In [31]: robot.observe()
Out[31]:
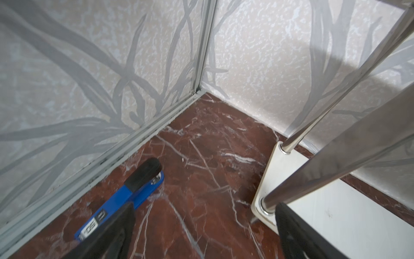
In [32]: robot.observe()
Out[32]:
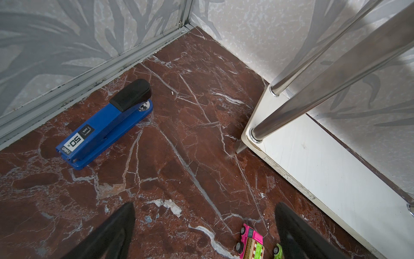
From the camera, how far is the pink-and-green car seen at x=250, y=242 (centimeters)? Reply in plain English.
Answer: The pink-and-green car seen at x=250, y=242 sits 22 cm from the camera.
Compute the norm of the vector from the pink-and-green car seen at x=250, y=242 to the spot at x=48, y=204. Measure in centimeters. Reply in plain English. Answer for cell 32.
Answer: Straight-line distance, the pink-and-green car seen at x=250, y=242 to the spot at x=48, y=204: 27 cm.
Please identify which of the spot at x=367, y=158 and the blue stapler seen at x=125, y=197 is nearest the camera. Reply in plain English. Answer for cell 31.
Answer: Comparing the spot at x=367, y=158 and the blue stapler seen at x=125, y=197, the smaller distance from the camera belongs to the spot at x=367, y=158.
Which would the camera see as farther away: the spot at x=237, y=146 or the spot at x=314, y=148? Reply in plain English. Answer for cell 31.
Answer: Of the spot at x=237, y=146 and the spot at x=314, y=148, the one farther from the camera is the spot at x=314, y=148.
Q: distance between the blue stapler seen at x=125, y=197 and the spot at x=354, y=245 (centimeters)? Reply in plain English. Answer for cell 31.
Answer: The actual distance between the blue stapler seen at x=125, y=197 and the spot at x=354, y=245 is close to 39 cm.
